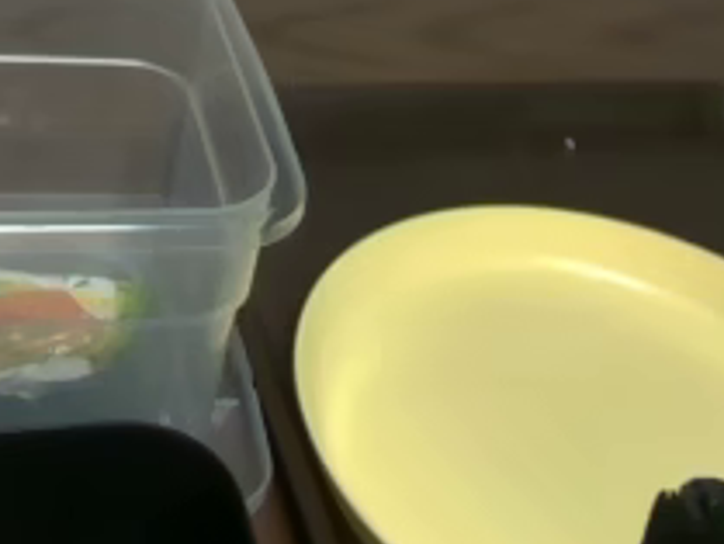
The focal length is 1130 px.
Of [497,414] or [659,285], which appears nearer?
[497,414]

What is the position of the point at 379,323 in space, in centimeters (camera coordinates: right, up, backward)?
(0.4, -1.6, -36.3)

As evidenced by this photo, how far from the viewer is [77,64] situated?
0.334 meters

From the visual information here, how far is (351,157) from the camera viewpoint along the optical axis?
448mm

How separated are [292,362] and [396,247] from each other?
0.072m

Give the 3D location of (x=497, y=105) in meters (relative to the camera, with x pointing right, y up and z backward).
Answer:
(0.055, 0.071, -0.487)

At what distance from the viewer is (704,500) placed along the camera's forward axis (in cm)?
9.7

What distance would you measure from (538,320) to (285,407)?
9.9 cm

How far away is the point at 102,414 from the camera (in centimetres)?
28.2

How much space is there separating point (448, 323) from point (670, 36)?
11.42 inches

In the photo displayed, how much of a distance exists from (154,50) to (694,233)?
0.224 meters

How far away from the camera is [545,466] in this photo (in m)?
0.337

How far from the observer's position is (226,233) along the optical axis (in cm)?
24.2

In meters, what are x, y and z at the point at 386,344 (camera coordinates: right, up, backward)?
(0.006, -0.022, -0.360)

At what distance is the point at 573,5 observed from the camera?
23.97 inches

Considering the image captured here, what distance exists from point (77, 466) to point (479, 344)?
15.1 cm

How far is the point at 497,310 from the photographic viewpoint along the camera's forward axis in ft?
1.263

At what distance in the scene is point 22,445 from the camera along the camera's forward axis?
25.3 cm

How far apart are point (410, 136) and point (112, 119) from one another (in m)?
0.152
